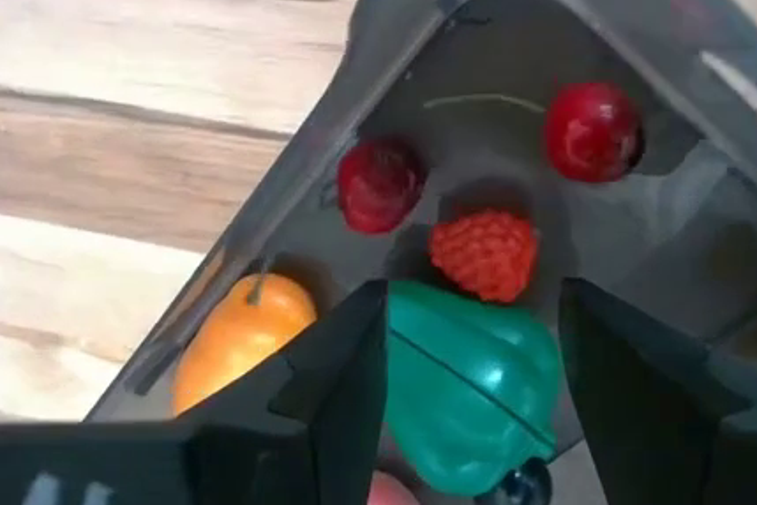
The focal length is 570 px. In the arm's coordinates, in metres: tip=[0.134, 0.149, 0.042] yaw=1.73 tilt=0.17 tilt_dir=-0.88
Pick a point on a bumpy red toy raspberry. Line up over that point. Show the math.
Bumpy red toy raspberry: pixel (484, 246)
Going straight down, the gripper lands at: (491, 223)
Gap right in the image ~ -0.002 m
Gap up in the image ~ -0.005 m
Image right, in the arm's axes = (cos(yaw), sin(yaw)) = (cos(1.73), sin(1.73)) = (-0.159, 0.987)
Image up, in the arm's axes = (-sin(yaw), cos(yaw)) = (-0.987, -0.159)
Move = gap right * image right + gap up * image up = -0.002 * (-0.159, 0.987) + (-0.005) * (-0.987, -0.159) = (0.005, -0.001) m
Goal = tip + move = (0.134, 0.149) + (0.005, -0.001) = (0.139, 0.148) m
Length of the move = sqrt(0.005**2 + (-0.001)**2) = 0.005 m
Lined up to begin with (within 0.02 m)? 0.005 < 0.02, so yes
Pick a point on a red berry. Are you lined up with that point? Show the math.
Red berry: pixel (590, 131)
Going straight down, the gripper lands at: (491, 223)
Gap right in the image ~ 0.020 m
Gap up in the image ~ 0.024 m
Image right, in the arm's axes = (cos(yaw), sin(yaw)) = (cos(1.73), sin(1.73)) = (-0.159, 0.987)
Image up, in the arm's axes = (-sin(yaw), cos(yaw)) = (-0.987, -0.159)
Move = gap right * image right + gap up * image up = 0.020 * (-0.159, 0.987) + 0.024 * (-0.987, -0.159) = (-0.027, 0.016) m
Goal = tip + move = (0.134, 0.149) + (-0.027, 0.016) = (0.107, 0.165) m
Length of the move = sqrt((-0.027)**2 + 0.016**2) = 0.031 m
Lined up (within 0.02 m)? 0.031 >= 0.02, so no
